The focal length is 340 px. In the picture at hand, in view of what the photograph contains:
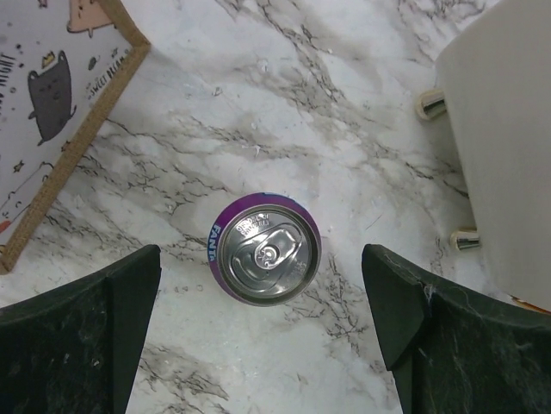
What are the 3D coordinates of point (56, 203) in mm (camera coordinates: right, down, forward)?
(-179, -4, 272)

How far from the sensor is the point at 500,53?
171 millimetres

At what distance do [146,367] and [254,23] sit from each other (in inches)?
12.01

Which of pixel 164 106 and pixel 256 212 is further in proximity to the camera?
pixel 164 106

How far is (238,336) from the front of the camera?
294mm

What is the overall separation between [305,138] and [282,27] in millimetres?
96

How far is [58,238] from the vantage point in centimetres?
27.3

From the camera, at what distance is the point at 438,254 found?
314mm

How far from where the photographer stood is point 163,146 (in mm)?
280

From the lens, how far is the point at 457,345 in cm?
7.4

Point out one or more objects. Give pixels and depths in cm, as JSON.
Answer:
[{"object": "table", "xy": [283, 103], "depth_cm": 29.1}, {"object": "cream container", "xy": [509, 146], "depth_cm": 18.5}, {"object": "Fanta can", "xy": [269, 252], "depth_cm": 17.9}]

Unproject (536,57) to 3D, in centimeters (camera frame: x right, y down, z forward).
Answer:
(12.0, -7.0, 15.5)

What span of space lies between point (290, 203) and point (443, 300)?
11.0cm

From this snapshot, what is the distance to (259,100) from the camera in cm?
28.8

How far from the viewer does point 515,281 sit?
20.8 cm

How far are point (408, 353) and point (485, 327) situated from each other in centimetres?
4.1

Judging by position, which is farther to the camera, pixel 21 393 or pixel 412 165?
pixel 412 165

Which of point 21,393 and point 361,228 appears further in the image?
point 361,228
